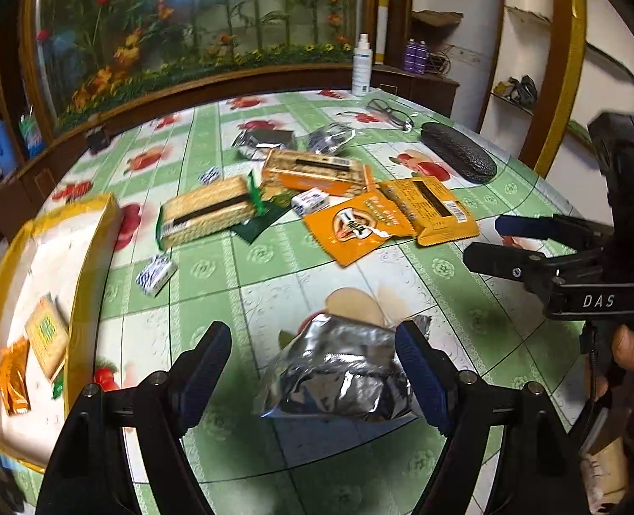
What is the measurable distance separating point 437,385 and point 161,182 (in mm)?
365

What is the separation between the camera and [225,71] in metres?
0.964

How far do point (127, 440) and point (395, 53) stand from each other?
181.7cm

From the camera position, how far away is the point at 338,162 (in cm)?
27.7

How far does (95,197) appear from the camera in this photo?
22.2 cm

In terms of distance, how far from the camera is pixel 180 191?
0.280 m

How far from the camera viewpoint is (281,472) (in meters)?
0.110

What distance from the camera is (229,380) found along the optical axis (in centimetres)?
14.7

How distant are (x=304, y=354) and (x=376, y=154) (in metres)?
0.299

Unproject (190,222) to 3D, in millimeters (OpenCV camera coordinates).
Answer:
(-111, -30, 208)

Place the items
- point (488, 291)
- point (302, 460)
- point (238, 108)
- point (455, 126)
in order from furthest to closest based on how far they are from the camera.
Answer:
point (238, 108) → point (455, 126) → point (488, 291) → point (302, 460)

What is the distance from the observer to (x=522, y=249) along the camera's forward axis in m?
0.110

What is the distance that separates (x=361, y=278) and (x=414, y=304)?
0.153ft

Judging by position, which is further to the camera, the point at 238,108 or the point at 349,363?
the point at 238,108

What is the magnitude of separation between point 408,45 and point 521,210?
4.547 ft

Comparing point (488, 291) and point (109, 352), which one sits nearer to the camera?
point (109, 352)

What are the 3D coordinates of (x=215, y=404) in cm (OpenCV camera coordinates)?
(-6.3, 9.2, 13.5)

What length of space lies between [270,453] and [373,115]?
55.2cm

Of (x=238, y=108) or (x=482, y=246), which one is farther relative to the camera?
(x=238, y=108)

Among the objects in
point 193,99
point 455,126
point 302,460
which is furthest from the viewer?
point 193,99

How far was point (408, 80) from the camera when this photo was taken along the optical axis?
3.746 ft

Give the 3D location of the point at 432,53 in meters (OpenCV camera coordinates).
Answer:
(0.717, -1.250, 1.110)

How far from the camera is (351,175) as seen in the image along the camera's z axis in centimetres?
26.2
